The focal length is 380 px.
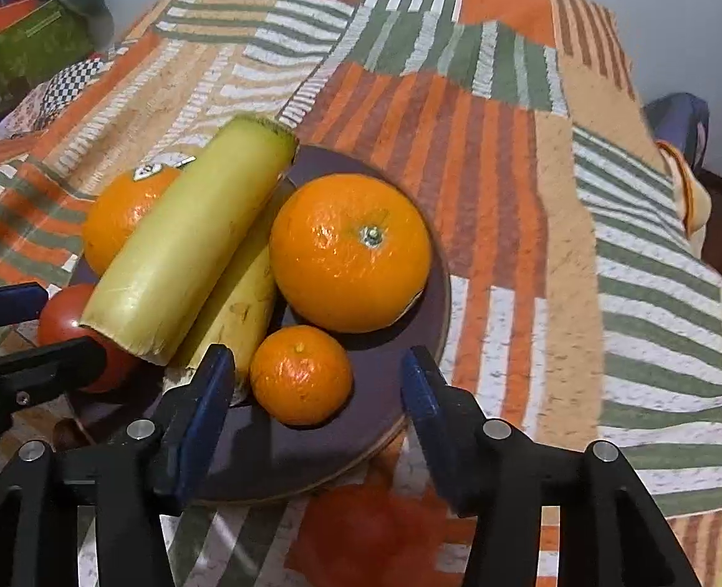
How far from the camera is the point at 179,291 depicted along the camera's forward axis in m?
0.116

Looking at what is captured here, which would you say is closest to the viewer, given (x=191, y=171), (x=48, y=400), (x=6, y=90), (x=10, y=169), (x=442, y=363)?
(x=48, y=400)

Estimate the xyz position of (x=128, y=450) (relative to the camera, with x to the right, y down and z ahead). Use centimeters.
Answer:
(-4.6, 3.4, 6.4)

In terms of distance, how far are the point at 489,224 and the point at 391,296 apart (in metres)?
0.095

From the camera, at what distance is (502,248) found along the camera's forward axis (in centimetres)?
19.4

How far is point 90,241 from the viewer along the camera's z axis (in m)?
0.146

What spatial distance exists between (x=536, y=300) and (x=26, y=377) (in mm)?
213

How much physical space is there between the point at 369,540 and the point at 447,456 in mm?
45

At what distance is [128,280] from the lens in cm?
10.9

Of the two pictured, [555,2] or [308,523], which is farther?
[555,2]

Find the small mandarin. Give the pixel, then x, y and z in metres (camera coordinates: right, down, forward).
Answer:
[302, 376], at (-0.020, 0.029, 0.132)

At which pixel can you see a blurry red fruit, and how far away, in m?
(365, 535), 0.098 m

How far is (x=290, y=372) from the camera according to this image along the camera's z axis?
13.2cm

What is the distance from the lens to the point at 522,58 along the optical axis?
297 millimetres

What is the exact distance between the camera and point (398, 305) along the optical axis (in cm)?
14.3

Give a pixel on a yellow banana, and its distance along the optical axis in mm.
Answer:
(243,301), 145 mm

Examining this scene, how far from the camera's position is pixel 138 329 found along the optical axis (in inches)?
4.14

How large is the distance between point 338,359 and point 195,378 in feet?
0.190

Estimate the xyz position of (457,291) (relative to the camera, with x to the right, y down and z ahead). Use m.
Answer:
(0.046, 0.000, 0.181)

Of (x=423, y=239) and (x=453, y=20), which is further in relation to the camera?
(x=453, y=20)
